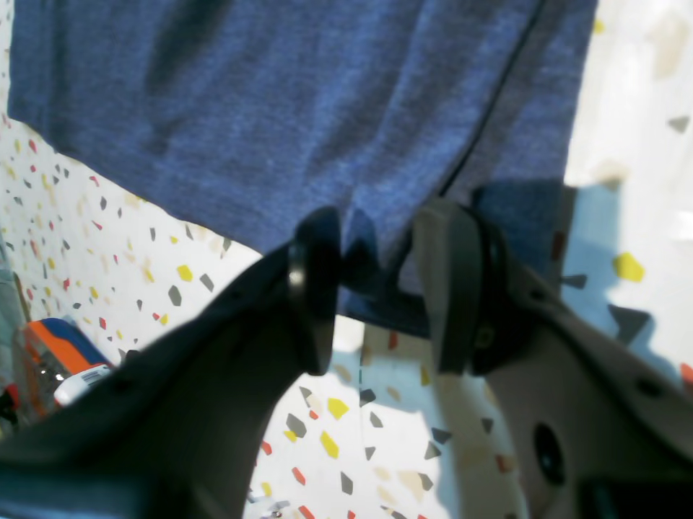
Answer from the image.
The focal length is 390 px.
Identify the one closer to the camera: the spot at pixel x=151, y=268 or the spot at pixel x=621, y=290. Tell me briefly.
The spot at pixel x=621, y=290 is closer to the camera.
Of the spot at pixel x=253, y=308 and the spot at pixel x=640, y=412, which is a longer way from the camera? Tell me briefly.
The more distant is the spot at pixel x=253, y=308.
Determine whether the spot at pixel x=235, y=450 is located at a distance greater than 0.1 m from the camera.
No
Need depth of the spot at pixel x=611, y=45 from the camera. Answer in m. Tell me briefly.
Around 0.093 m.
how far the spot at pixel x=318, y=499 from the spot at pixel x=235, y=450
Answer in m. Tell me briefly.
It's about 0.169 m.
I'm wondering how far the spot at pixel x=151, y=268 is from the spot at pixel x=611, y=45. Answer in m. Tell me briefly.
It comes to 0.269 m.
